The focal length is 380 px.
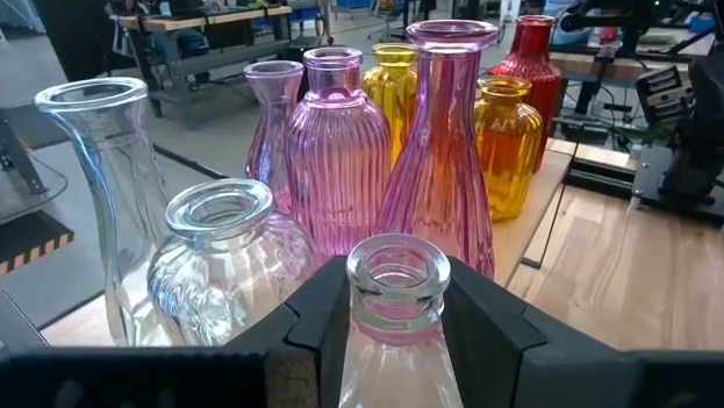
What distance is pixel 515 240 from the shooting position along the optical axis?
0.862ft

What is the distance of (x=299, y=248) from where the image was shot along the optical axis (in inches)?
5.82

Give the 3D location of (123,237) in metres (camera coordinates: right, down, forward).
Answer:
(-0.104, 0.015, 0.164)

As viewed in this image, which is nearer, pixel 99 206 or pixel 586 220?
pixel 99 206

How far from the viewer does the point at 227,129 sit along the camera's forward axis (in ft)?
10.906

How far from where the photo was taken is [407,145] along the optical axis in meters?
0.165

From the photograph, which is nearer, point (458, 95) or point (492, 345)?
point (492, 345)

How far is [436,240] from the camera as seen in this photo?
173 millimetres

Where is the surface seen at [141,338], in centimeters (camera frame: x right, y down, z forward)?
(-10.7, 6.5, 18.0)

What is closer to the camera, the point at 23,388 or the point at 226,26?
the point at 23,388

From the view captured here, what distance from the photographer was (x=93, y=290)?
163.0 cm

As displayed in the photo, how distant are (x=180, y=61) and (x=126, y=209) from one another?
3510mm

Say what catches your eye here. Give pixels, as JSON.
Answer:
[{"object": "clear vase", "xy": [396, 301]}]

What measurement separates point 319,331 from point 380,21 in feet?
22.122

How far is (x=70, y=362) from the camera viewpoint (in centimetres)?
3.4

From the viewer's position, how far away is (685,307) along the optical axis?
15.38 inches

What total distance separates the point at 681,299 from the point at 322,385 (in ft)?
1.623

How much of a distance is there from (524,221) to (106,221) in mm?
261
